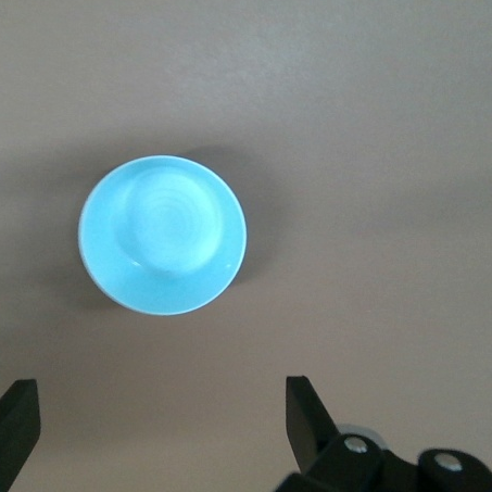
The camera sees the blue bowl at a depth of 0.347 metres.
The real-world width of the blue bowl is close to 0.124 metres.
